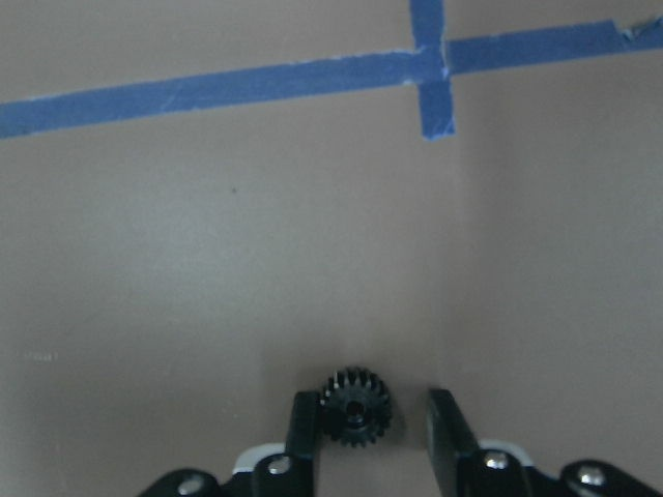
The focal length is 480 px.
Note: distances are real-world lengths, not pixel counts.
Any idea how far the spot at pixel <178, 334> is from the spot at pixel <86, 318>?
Around 29mm, point to point.
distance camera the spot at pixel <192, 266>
Somewhere near 148mm.
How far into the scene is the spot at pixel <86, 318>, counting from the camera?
Roughly 150mm from the viewpoint.
